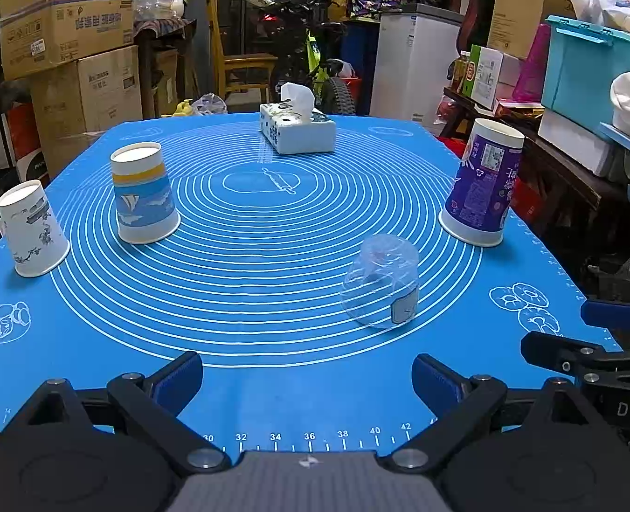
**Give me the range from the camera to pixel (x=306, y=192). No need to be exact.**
0.40 metres or so.

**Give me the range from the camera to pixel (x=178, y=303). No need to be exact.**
0.25 metres or so.

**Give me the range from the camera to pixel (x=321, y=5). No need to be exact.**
1.32 metres or so.

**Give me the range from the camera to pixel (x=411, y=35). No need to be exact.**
1.27 metres or so.

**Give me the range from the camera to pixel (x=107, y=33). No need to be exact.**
0.82 metres or so.

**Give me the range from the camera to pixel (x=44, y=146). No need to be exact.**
0.87 metres or so.

